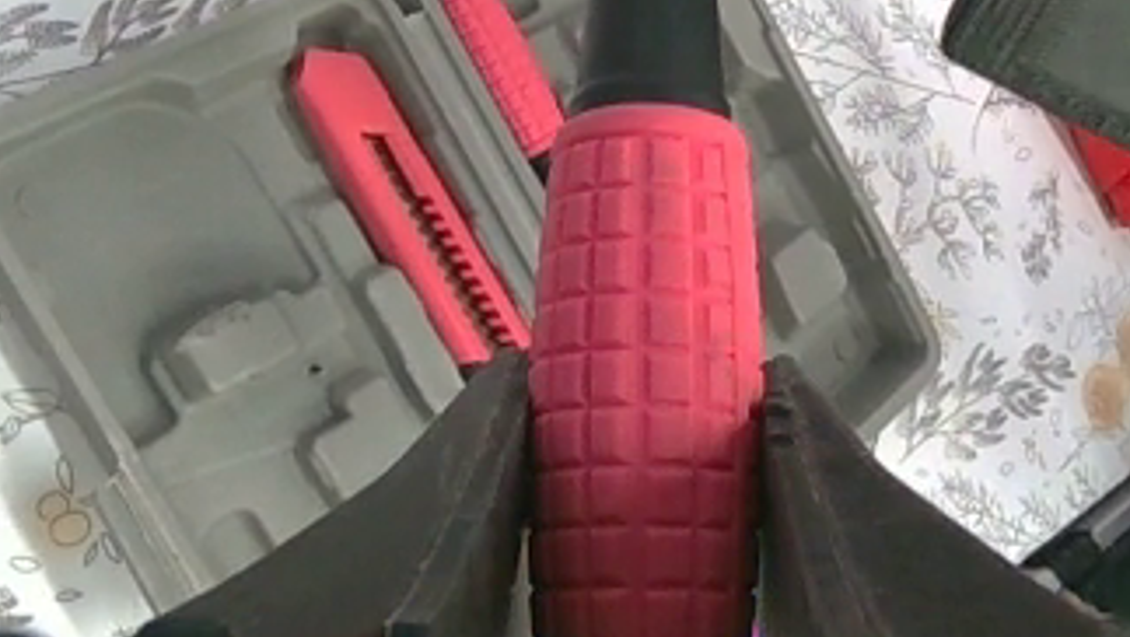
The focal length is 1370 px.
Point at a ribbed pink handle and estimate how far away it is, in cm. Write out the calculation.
Position in the image: (648, 271)
Endpoints: (532, 412), (756, 416)
Apparent size = √((756 - 532)² + (416 - 412)²) = 224 px
True size ≈ 2.0 cm
Distance from the camera = focal length · true size / apparent size = 1370 · 2.0 / 224 = 12.2 cm
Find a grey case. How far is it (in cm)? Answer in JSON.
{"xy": [243, 365], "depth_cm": 31.9}
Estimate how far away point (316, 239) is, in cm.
35.3
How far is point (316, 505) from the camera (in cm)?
33.5
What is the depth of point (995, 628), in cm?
7.6
